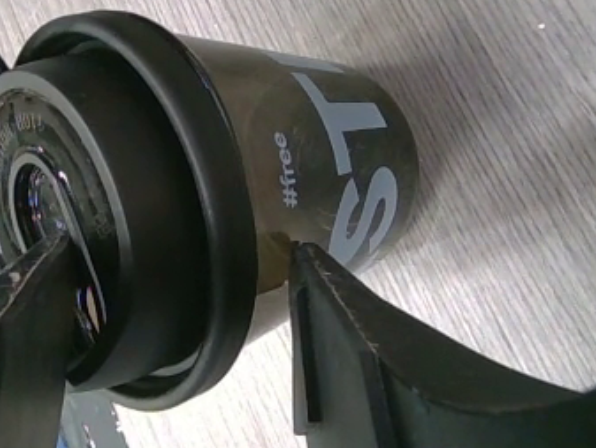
Q1. I need to know: is the point at (x=423, y=360) nearer the camera than the point at (x=536, y=199) is? Format: JSON
A1. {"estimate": true}

Q2. Given the point at (x=328, y=324) and the point at (x=324, y=245), return the one closer to the camera. Format: JSON
A2. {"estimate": "point at (x=328, y=324)"}

Q3. If I'm looking through this camera, how far away is the point at (x=6, y=289), in inches? Format: JSON
A3. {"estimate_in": 4.1}

Q4. depth from camera for the point at (x=179, y=52)
(in inches) Format: JSON
A4. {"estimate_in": 5.1}

